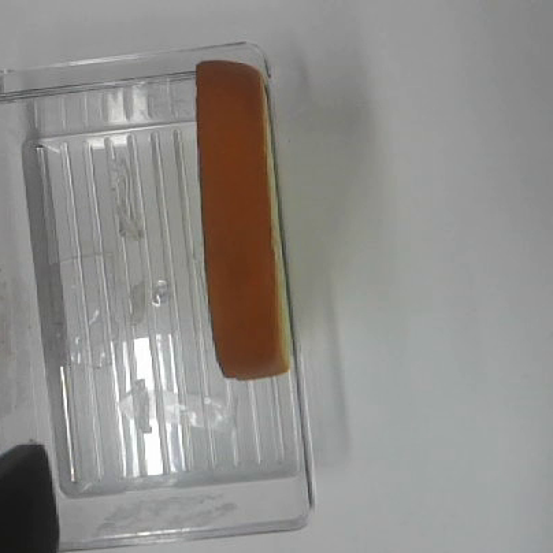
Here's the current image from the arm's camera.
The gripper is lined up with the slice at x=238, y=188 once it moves 1.6 centimetres left and 3.2 centimetres up.
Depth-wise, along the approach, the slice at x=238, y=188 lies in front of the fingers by 10.0 centimetres.
